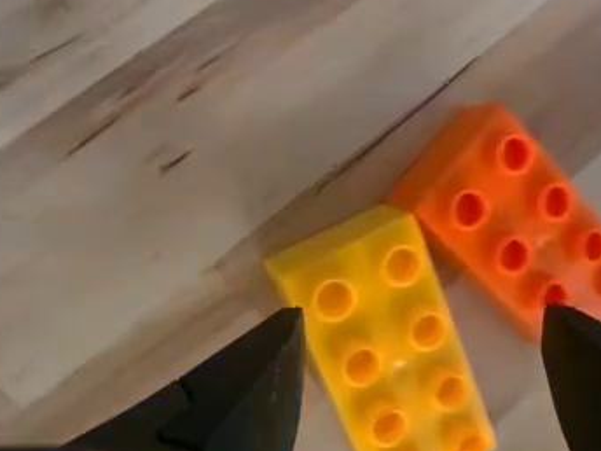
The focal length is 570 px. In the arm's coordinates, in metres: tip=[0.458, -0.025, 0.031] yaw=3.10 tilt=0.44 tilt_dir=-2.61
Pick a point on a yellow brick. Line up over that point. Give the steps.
Yellow brick: pixel (392, 352)
Going straight down, the gripper lands at: (396, 308)
Offset right in the image ≈ -0.001 m
Offset up in the image ≈ -0.010 m
Image right, in the arm's axes = (cos(yaw), sin(yaw)) = (cos(3.10), sin(3.10)) = (-0.999, 0.042)
Image up, in the arm's axes = (-sin(yaw), cos(yaw)) = (-0.042, -0.999)
Move = offset right × image right + offset up × image up = -0.001 × (-0.999, 0.042) + (-0.010) × (-0.042, -0.999) = (0.001, 0.010) m
New position = tip + move = (0.458, -0.025) + (0.001, 0.010) = (0.459, -0.015) m
Length of the move = √(0.001² + 0.010²) = 0.010 m
Lined up before the move (within 0.02 m)? 0.010 < 0.02, so yes
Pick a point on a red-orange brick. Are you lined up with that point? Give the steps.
Red-orange brick: pixel (523, 217)
Going straight down, the gripper lands at: (396, 308)
Offset right in the image ≈ 0.032 m
Offset up in the image ≈ 0.018 m
Image right, in the arm's axes = (cos(yaw), sin(yaw)) = (cos(3.10), sin(3.10)) = (-0.999, 0.042)
Image up, in the arm's axes = (-sin(yaw), cos(yaw)) = (-0.042, -0.999)
Move = offset right × image right + offset up × image up = 0.032 × (-0.999, 0.042) + 0.018 × (-0.042, -0.999) = (-0.033, -0.017) m
New position = tip + move = (0.458, -0.025) + (-0.033, -0.017) = (0.425, -0.042) m
Length of the move = √((-0.033)² + (-0.017)²) = 0.037 m
Lined up (within 0.02 m)? 0.037 ≥ 0.02, so no
